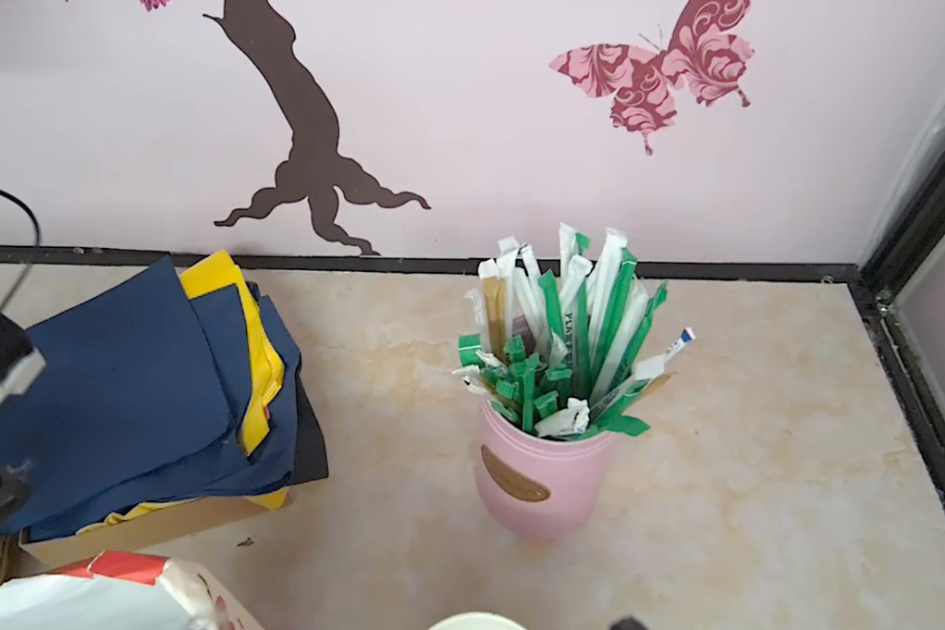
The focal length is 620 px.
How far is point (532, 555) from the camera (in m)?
0.503
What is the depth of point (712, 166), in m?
0.630
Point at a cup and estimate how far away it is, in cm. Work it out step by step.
Position in the image: (539, 477)
Edges: (477, 464), (598, 491)
Apparent size = √((598 − 477)² + (491 − 464)²) = 124 px
True size ≈ 8.9 cm
Distance from the camera = focal length × true size / apparent size = 620 × 8.9 / 124 = 44.5 cm
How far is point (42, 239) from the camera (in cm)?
78.3
